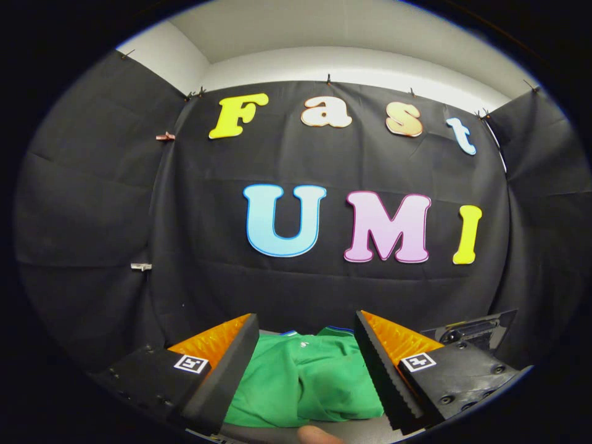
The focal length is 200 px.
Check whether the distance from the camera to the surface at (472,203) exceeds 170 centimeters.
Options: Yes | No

No

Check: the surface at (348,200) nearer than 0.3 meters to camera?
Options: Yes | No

No

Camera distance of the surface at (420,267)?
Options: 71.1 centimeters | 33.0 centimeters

71.1 centimeters

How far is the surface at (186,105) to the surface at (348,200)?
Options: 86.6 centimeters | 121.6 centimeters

121.6 centimeters

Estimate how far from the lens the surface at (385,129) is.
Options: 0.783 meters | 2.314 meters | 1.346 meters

0.783 meters

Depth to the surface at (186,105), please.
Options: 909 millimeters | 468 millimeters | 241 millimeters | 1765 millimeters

909 millimeters

